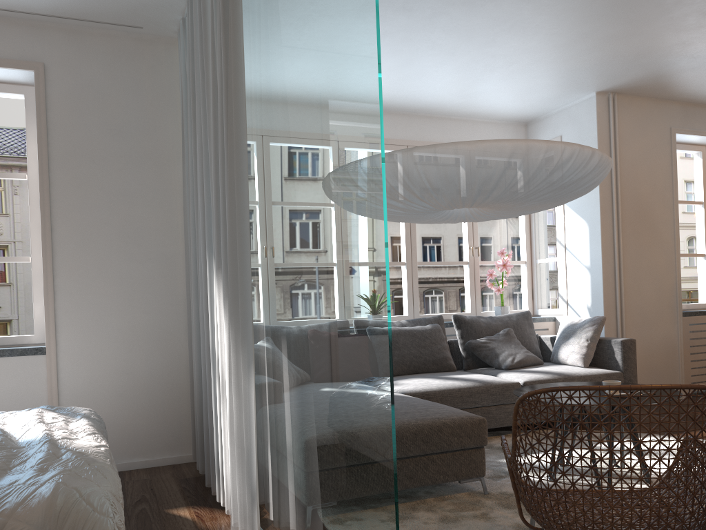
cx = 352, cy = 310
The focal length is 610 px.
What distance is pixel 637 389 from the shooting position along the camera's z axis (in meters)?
1.81

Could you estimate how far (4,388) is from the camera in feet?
11.9

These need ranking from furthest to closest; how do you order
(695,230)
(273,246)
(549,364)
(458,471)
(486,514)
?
(695,230), (549,364), (458,471), (486,514), (273,246)

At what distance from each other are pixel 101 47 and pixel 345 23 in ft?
9.52

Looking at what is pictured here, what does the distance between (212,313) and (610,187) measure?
13.1 feet

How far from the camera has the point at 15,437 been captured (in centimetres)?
234

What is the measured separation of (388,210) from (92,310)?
79.6 inches

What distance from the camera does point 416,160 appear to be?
2579 millimetres

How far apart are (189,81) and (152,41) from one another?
0.74 meters

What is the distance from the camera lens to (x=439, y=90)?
5166mm

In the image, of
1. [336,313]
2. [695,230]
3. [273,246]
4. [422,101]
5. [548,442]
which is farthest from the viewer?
[695,230]

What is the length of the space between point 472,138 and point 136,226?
3505 millimetres

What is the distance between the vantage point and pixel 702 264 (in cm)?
1496

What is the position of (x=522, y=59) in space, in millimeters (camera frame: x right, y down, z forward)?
(1272, -1887, 4583)

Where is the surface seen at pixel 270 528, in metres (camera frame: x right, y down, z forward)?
(-0.35, 0.91, 2.56)

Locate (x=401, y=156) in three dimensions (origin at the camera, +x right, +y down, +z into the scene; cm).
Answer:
(21, -66, 260)

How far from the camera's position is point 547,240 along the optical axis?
51.2 metres

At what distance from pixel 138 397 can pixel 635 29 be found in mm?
4121

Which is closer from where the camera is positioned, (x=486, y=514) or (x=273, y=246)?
(x=273, y=246)

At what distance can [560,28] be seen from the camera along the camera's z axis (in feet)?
13.4

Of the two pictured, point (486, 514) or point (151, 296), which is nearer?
point (486, 514)

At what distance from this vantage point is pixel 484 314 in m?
6.03

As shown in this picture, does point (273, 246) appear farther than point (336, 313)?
Yes
